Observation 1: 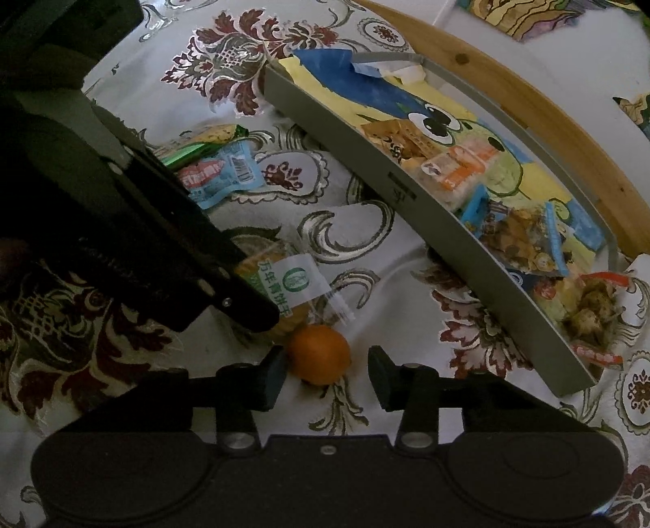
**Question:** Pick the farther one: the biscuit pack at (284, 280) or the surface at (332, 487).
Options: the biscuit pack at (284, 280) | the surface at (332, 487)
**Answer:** the biscuit pack at (284, 280)

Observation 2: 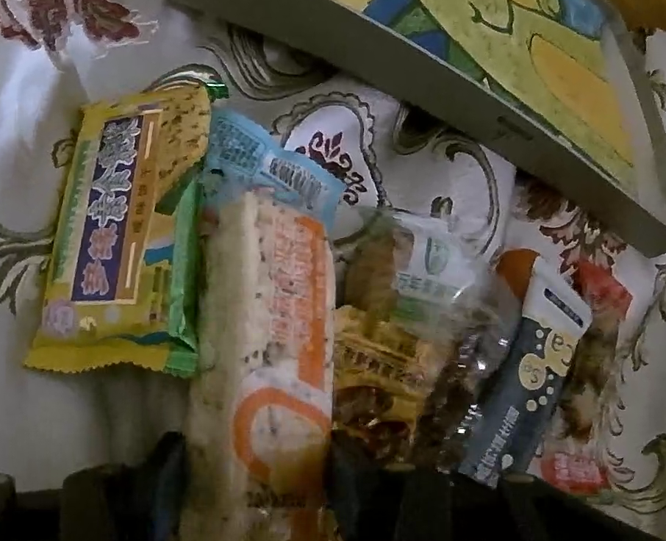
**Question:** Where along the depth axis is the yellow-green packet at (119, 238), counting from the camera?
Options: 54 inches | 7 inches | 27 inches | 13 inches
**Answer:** 7 inches

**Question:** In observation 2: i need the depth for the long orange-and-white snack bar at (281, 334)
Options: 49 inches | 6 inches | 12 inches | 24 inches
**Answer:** 6 inches

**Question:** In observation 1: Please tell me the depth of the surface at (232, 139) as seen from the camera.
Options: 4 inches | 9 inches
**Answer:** 9 inches

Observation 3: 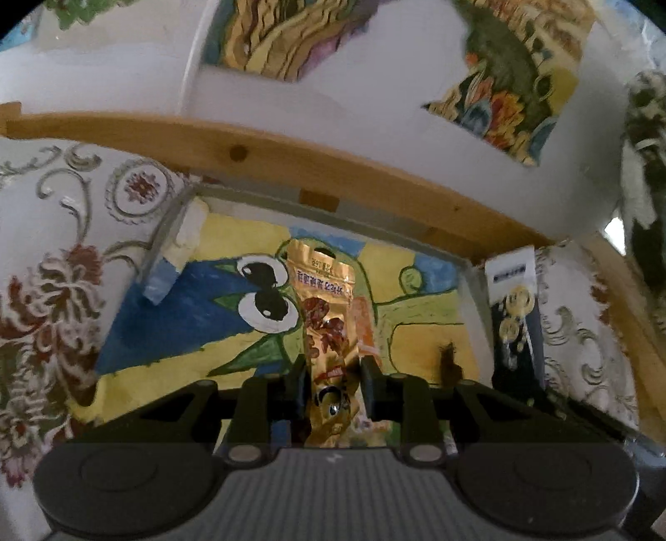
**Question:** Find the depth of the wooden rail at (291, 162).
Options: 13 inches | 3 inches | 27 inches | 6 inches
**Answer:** 13 inches

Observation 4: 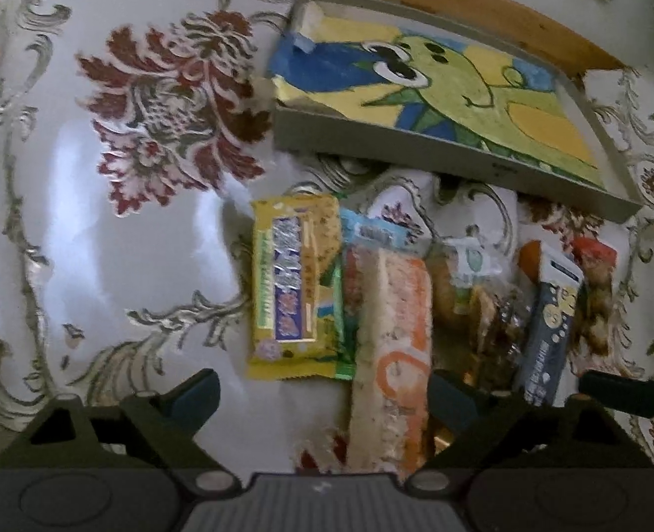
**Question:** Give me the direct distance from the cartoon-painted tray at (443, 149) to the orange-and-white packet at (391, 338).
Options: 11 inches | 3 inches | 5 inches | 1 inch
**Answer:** 5 inches

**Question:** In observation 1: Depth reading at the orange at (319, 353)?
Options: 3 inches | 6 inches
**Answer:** 6 inches

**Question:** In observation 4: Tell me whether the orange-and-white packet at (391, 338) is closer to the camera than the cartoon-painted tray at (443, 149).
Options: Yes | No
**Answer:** Yes

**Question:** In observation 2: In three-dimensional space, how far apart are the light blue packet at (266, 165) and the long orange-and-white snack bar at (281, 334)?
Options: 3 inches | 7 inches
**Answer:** 3 inches

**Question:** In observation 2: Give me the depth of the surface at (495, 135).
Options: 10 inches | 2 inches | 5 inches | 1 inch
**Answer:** 10 inches

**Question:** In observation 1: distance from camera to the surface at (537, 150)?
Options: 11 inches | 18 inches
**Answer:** 11 inches

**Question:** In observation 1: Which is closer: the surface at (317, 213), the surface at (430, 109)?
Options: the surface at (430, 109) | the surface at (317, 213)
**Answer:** the surface at (317, 213)

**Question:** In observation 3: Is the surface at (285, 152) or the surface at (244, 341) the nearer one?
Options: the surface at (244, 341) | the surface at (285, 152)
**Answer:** the surface at (244, 341)

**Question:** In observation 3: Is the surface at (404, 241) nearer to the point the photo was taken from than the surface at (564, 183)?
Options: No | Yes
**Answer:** Yes

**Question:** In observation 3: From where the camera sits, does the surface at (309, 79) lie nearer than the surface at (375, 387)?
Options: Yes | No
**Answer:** No

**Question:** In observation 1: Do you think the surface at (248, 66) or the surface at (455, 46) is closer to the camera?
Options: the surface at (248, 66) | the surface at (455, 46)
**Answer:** the surface at (248, 66)

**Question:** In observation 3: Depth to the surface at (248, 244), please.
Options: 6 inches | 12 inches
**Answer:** 12 inches

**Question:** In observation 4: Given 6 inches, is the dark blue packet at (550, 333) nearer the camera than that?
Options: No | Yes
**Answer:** No

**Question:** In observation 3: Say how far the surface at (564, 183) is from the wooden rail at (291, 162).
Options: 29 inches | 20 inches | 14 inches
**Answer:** 20 inches

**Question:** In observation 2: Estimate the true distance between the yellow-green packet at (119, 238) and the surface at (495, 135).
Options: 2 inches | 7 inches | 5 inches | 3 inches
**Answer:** 7 inches

